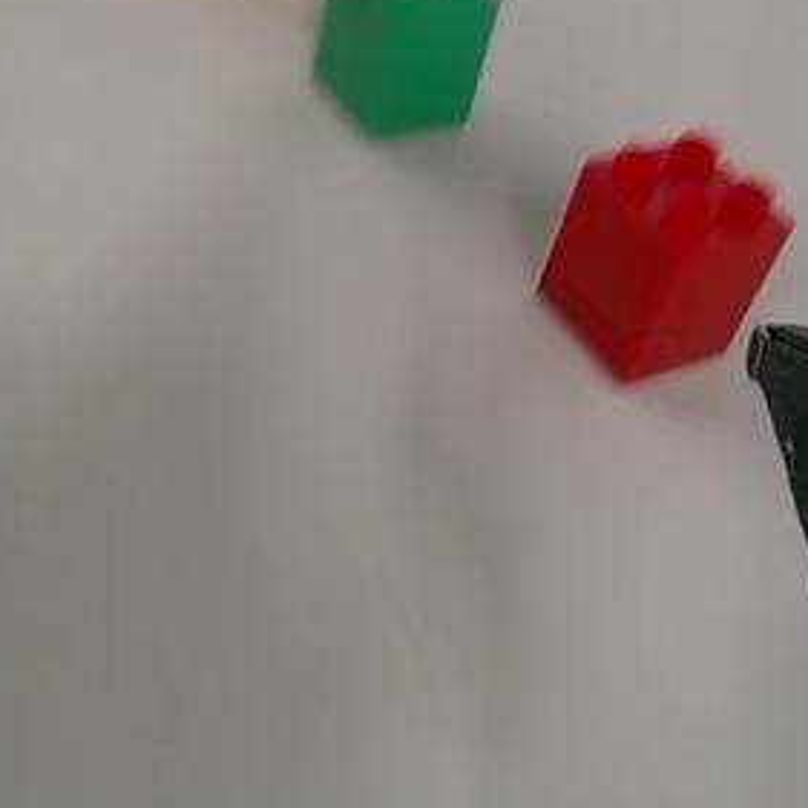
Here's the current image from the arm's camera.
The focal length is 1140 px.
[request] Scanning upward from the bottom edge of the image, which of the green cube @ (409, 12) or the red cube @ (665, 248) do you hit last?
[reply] the green cube
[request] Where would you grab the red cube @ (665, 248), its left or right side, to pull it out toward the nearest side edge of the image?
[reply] right
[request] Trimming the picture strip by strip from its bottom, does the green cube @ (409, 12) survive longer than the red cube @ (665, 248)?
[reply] yes
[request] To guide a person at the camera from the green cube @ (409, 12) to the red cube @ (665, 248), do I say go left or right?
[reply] right
